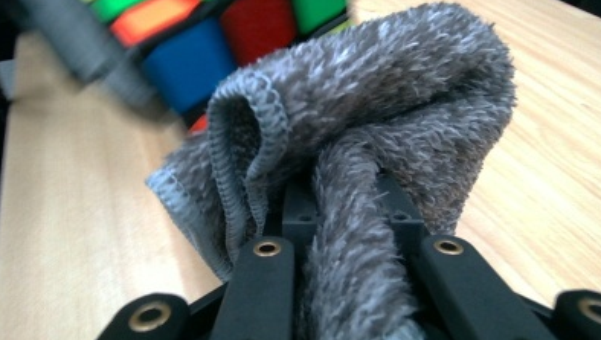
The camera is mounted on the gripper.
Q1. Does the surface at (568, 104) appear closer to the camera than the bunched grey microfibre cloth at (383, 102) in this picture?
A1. no

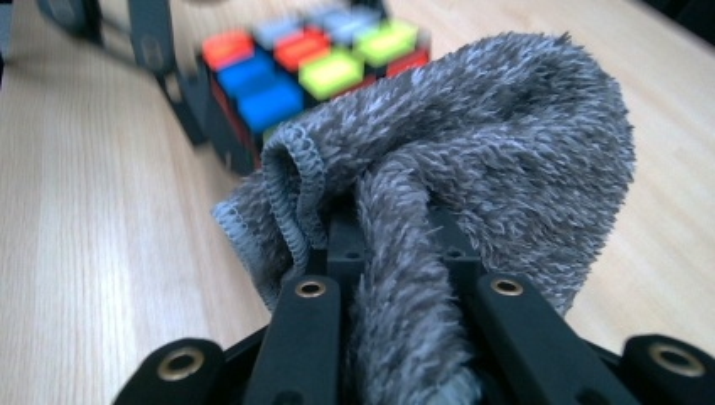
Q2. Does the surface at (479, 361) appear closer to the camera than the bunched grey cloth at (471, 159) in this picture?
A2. yes

